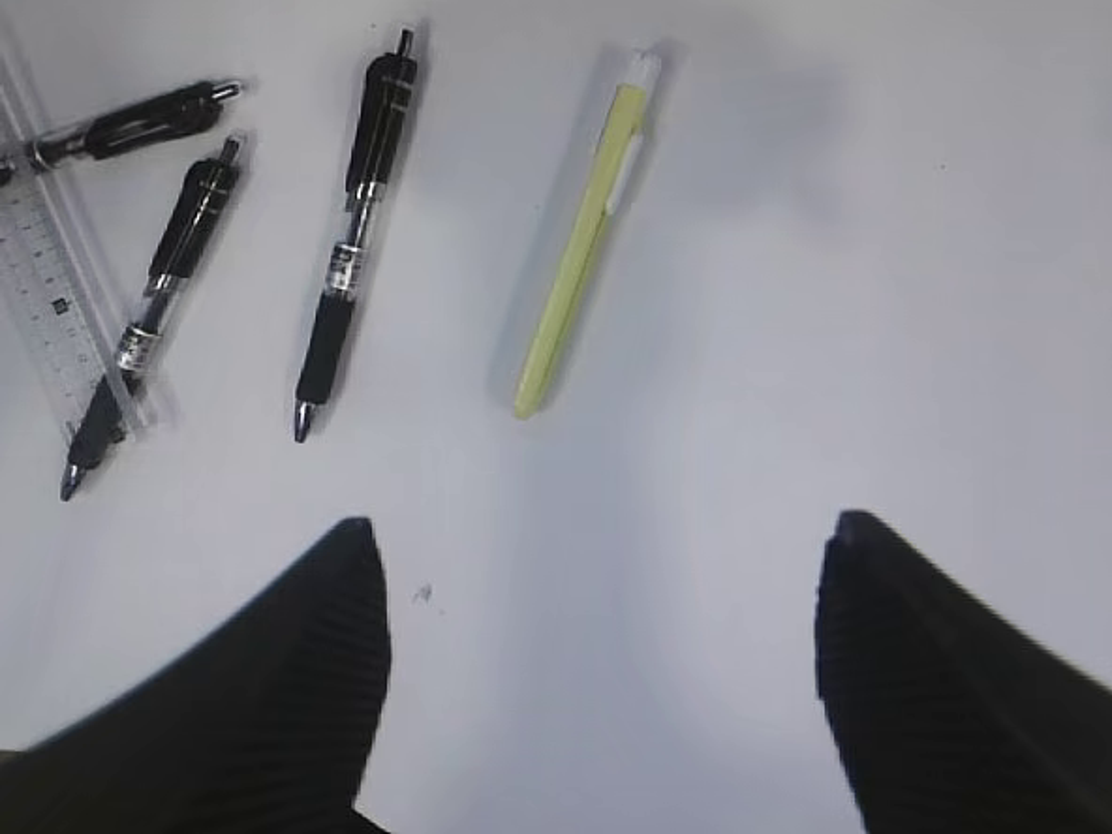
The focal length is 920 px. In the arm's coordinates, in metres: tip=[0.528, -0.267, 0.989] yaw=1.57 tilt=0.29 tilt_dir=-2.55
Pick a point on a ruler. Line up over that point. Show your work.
Ruler: at (57, 297)
Where the gripper would land: (678, 315)
Gap right in the image ≈ -0.227 m
Gap up in the image ≈ 0.001 m
Image right, in the arm's axes = (cos(yaw), sin(yaw)) = (cos(1.57), sin(1.57)) = (0.001, 1.000)
Image up, in the arm's axes = (-sin(yaw), cos(yaw)) = (-1.000, 0.001)
Move = gap right × image right + gap up × image up = -0.227 × (0.001, 1.000) + 0.001 × (-1.000, 0.001) = (-0.001, -0.227) m
New position = tip + move = (0.528, -0.267) + (-0.001, -0.227) = (0.527, -0.494) m
Distance to move = √((-0.001)² + (-0.227)²) = 0.227 m
Lined up already (within 0.02 m)? 0.227 ≥ 0.02, so no
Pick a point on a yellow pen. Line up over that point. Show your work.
Yellow pen: at (620, 143)
Where the gripper would land: (678, 315)
Gap right in the image ≈ -0.019 m
Gap up in the image ≈ 0.056 m
Image right, in the arm's axes = (cos(yaw), sin(yaw)) = (cos(1.57), sin(1.57)) = (0.001, 1.000)
Image up, in the arm's axes = (-sin(yaw), cos(yaw)) = (-1.000, 0.001)
Move = gap right × image right + gap up × image up = -0.019 × (0.001, 1.000) + 0.056 × (-1.000, 0.001) = (-0.056, -0.019) m
New position = tip + move = (0.528, -0.267) + (-0.056, -0.019) = (0.472, -0.286) m
Distance to move = √((-0.056)² + (-0.019)²) = 0.059 m
Lined up already (within 0.02 m)? 0.059 ≥ 0.02, so no
